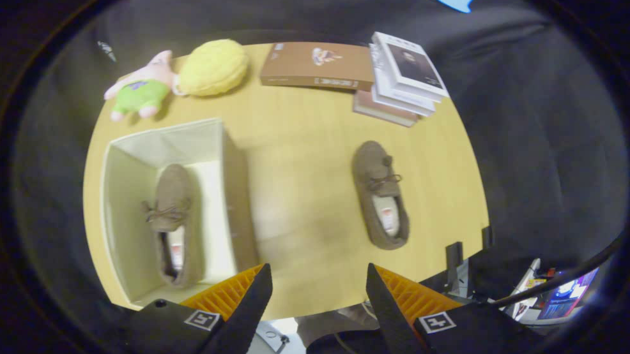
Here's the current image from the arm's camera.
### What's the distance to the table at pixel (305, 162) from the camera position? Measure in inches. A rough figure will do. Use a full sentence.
Relative to the camera, the table at pixel (305, 162) sits at a depth of 16 inches.

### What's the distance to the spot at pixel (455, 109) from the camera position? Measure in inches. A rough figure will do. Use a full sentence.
Relative to the camera, the spot at pixel (455, 109) sits at a depth of 22 inches.

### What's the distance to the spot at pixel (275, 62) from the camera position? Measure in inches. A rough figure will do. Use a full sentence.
Relative to the camera, the spot at pixel (275, 62) sits at a depth of 17 inches.

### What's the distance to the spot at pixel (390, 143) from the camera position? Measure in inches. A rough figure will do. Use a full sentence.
Relative to the camera, the spot at pixel (390, 143) sits at a depth of 18 inches.

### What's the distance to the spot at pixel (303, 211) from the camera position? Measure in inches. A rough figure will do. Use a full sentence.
Relative to the camera, the spot at pixel (303, 211) sits at a depth of 15 inches.

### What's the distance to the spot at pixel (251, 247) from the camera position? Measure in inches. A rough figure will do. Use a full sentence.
Relative to the camera, the spot at pixel (251, 247) sits at a depth of 12 inches.

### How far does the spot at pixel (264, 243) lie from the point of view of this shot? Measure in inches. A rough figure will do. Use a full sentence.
Looking through the camera, the spot at pixel (264, 243) is about 14 inches away.

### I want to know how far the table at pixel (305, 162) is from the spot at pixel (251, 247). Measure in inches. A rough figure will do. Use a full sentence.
The spot at pixel (251, 247) lies at a distance from the table at pixel (305, 162) of about 8 inches.

